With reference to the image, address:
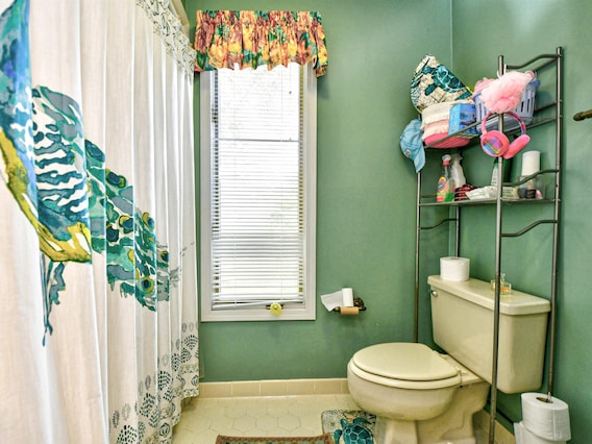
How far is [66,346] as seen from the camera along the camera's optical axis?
0.64 meters

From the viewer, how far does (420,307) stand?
1.88m

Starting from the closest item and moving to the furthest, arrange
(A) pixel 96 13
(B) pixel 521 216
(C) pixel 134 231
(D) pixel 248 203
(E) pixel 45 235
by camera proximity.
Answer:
(E) pixel 45 235 < (A) pixel 96 13 < (C) pixel 134 231 < (B) pixel 521 216 < (D) pixel 248 203

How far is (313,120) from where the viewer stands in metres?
1.79

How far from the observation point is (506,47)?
1.44 m

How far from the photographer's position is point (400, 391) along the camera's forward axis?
123cm

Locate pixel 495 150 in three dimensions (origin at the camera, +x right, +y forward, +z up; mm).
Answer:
(736, 1122, 264)

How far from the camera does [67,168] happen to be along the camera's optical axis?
0.65 m

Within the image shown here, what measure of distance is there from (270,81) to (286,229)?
90 centimetres

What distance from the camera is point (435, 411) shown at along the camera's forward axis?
4.08 feet

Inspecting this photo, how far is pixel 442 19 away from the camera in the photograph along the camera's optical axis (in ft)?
6.10

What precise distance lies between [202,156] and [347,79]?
1.00 m

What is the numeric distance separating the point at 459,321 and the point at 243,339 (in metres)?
1.19

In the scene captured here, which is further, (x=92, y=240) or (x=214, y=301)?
(x=214, y=301)

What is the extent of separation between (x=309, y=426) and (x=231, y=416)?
17.0 inches

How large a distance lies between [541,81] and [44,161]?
1.73 meters

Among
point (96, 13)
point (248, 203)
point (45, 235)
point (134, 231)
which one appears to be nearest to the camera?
point (45, 235)

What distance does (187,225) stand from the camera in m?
1.59

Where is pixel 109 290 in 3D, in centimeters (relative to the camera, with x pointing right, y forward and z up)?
(-57, 88, -21)

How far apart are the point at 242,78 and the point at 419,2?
3.88ft

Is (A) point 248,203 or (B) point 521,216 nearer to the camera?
(B) point 521,216

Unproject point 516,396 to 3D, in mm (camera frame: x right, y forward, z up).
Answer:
(994, 1378, -789)

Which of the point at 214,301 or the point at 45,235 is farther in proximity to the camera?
the point at 214,301
